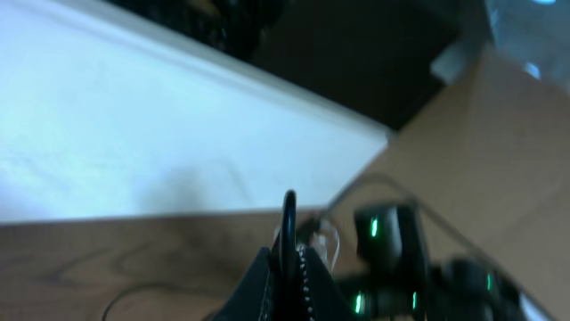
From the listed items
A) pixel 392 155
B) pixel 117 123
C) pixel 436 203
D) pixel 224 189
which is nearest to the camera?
pixel 117 123

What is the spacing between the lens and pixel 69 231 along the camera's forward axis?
0.504 metres

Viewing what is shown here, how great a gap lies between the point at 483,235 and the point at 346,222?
44.5 cm

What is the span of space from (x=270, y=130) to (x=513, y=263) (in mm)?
750

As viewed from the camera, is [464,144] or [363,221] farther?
[464,144]

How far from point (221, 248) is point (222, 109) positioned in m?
0.348

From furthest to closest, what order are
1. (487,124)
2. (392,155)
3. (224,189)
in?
1. (392,155)
2. (487,124)
3. (224,189)

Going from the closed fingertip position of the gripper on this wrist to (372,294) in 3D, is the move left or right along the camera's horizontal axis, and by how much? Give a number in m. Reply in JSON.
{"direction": "right", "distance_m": 0.092}

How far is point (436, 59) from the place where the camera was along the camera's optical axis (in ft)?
3.082

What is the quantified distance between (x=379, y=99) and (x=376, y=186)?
0.310 meters

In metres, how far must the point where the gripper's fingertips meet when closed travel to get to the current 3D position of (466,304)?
0.252

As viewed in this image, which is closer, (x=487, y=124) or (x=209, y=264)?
(x=209, y=264)

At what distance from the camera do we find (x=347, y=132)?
825 mm

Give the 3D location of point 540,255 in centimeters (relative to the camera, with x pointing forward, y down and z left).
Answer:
(74.3, 24.6, -65.7)

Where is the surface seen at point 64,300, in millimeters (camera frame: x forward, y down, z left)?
(430, 211, 335)

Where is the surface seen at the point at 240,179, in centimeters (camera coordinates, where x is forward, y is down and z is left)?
(71.9, 4.7, 11.5)

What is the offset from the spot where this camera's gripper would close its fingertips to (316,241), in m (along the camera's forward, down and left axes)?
(0.857, 0.230, -0.098)

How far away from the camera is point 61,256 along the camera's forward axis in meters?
0.470

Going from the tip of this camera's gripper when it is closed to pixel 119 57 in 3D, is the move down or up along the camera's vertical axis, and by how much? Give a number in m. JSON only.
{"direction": "up", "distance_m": 0.165}

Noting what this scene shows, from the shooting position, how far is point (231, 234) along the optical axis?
74.0 cm

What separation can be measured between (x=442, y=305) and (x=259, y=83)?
42.3cm

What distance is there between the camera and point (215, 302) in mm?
577

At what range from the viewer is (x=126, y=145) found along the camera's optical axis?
46.8cm

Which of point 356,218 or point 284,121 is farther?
point 284,121

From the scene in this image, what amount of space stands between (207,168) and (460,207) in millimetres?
747

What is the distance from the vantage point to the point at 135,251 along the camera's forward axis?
21.83 inches

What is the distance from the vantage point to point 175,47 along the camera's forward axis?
0.398 m
